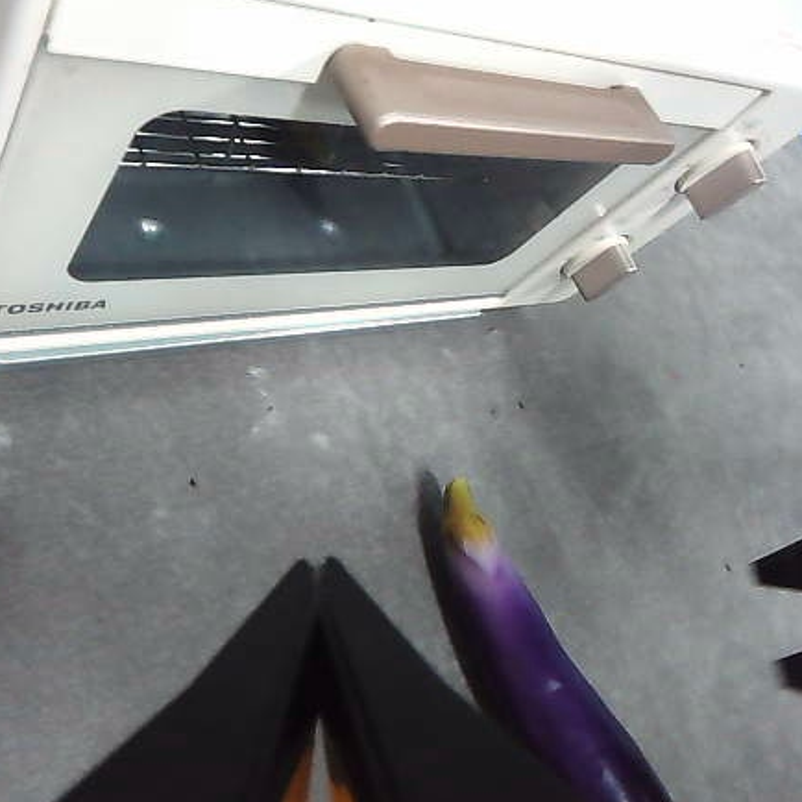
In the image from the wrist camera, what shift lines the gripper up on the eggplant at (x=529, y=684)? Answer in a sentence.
Correction is 9cm to the right and 18cm down.
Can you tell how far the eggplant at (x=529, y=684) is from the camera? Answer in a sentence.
It's about 37cm away.
